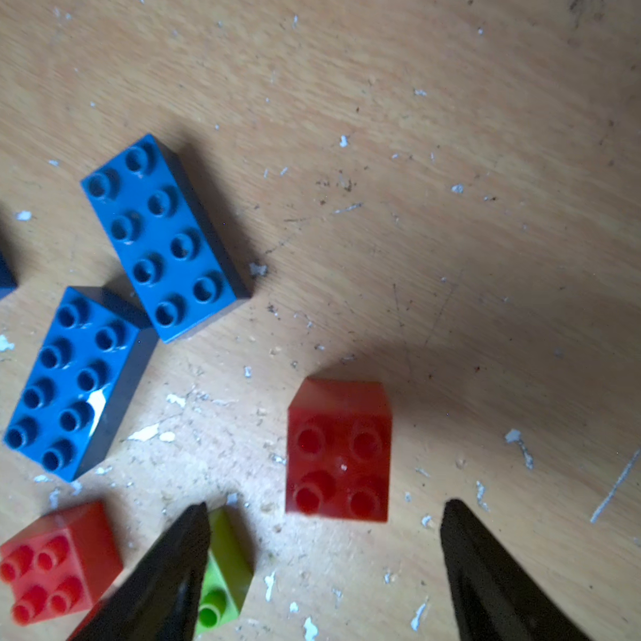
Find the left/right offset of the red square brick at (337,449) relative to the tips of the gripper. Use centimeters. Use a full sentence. I need to move sideways to line up with the red square brick at (337,449), and the move is 0.6cm right.
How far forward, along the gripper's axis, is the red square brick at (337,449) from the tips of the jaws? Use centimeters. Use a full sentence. Along the gripper's pointing direction, the red square brick at (337,449) lies ahead of the fingertips by 1.5cm.
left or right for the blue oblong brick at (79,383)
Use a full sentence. With the gripper as reference, the blue oblong brick at (79,383) sits to the left.
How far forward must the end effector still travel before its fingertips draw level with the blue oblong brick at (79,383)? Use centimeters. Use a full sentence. The axial distance from the jaws to the blue oblong brick at (79,383) is 4.3cm.
